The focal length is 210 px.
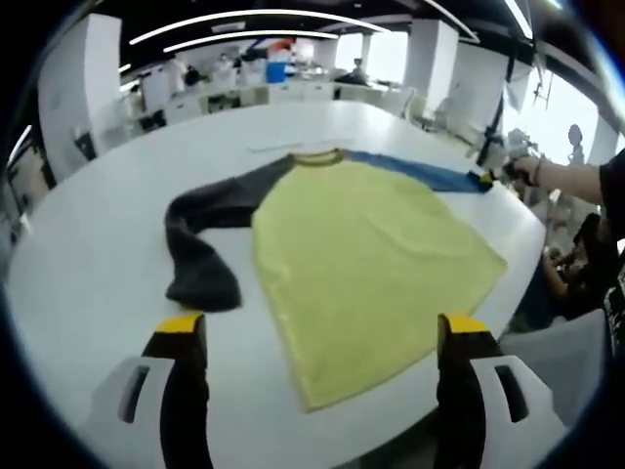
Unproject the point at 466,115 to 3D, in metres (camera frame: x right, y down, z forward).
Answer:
(3.075, -2.403, 3.051)

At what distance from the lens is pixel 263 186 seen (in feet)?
1.144

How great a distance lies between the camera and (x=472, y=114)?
9.587 ft

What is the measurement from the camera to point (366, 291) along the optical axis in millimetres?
221

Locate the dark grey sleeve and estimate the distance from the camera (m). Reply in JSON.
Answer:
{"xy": [197, 242], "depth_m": 0.223}

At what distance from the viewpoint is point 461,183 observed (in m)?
0.437

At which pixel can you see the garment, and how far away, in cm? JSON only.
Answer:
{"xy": [371, 254], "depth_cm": 25.9}

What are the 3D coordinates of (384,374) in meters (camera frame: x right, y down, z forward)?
(0.061, 0.136, 0.155)

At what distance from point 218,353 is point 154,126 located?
332.9 centimetres

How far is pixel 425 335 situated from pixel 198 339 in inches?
8.30

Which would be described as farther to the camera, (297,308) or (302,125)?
(302,125)

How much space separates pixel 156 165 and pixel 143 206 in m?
0.204

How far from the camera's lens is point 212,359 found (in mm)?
154

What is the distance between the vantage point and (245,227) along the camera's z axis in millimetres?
282

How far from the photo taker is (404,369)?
6.20 inches

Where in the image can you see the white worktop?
(88, 283)

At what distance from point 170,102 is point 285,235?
7.500 ft

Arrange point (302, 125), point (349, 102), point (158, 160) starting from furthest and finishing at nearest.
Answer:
point (349, 102)
point (302, 125)
point (158, 160)

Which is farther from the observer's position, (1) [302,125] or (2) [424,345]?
(1) [302,125]

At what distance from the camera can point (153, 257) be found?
228 millimetres
